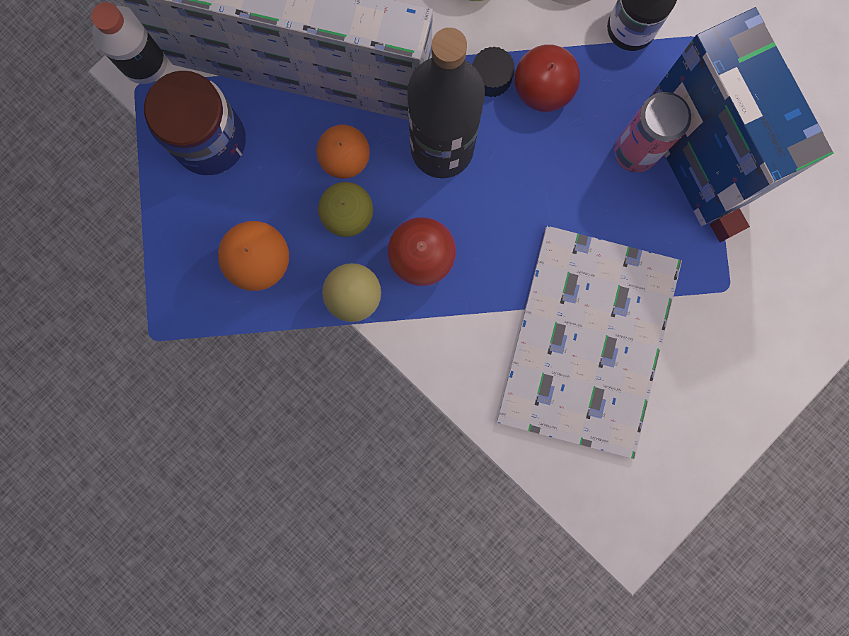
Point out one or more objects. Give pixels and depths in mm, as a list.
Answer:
- bottle (127, 43): 938 mm

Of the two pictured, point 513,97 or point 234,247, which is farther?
point 513,97

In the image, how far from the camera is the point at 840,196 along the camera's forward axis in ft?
3.34

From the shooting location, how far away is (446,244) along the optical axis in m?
0.95

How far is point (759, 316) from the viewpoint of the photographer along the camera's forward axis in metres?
1.01

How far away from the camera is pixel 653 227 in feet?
3.33

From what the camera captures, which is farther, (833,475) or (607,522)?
(833,475)

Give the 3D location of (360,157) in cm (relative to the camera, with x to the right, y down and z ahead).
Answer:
(-7.3, -18.3, 97.5)

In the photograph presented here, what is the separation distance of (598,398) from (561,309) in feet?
0.36

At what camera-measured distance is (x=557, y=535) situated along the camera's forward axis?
1621 mm

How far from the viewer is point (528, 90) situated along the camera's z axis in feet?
3.20

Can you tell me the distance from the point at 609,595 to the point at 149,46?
1239mm

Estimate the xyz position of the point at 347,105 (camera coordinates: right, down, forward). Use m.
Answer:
(-0.092, -0.255, 1.026)

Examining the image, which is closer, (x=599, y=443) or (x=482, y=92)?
(x=482, y=92)

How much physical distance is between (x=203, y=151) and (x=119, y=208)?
0.83m

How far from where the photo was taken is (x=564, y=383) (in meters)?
0.99

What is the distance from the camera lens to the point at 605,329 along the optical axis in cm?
99.4

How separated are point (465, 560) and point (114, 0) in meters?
1.30
